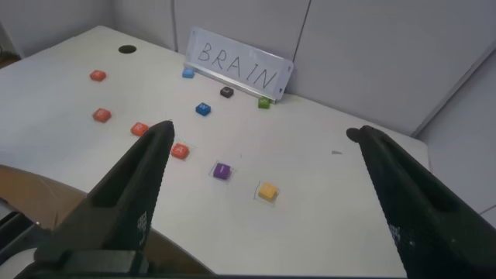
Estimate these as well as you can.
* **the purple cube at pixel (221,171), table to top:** 0.017 metres.
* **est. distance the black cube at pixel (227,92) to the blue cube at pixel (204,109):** 0.102 metres.
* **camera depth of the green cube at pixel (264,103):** 0.730 metres.
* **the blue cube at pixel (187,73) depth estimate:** 0.790 metres.
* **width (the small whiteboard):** 0.126 metres.
